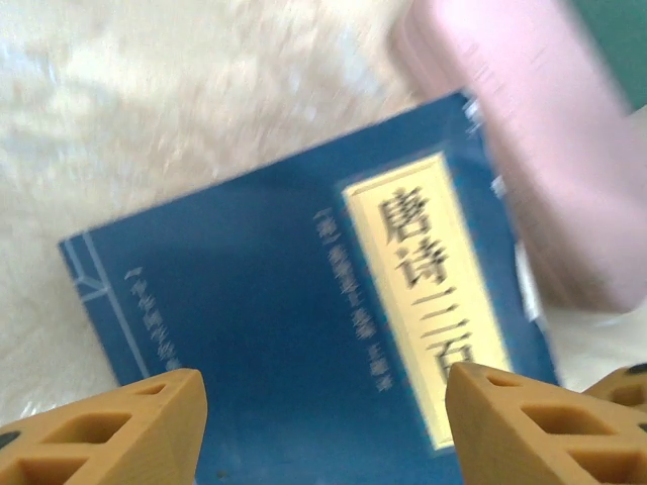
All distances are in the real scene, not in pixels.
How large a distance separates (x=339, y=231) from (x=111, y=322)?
0.247ft

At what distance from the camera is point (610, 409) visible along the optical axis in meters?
0.068

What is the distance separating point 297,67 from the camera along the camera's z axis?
0.154 m

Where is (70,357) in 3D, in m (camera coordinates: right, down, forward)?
(-0.080, 0.037, 0.126)

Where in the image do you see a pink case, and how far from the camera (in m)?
(536, 152), 0.152 m

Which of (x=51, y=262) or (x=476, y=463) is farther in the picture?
(x=51, y=262)

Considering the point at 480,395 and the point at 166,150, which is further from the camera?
the point at 166,150

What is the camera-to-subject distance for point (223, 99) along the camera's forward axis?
0.486 feet

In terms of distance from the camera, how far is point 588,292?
0.168 metres

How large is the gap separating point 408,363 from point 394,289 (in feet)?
0.077

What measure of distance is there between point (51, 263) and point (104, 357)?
3.5 cm

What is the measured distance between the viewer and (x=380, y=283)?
0.119 metres

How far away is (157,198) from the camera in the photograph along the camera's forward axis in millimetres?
139

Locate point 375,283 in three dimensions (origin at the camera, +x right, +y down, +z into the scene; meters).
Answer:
(0.017, 0.012, 0.119)

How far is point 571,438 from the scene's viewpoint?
0.197ft

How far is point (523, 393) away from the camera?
2.92 inches

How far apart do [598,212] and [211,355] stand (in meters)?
0.158
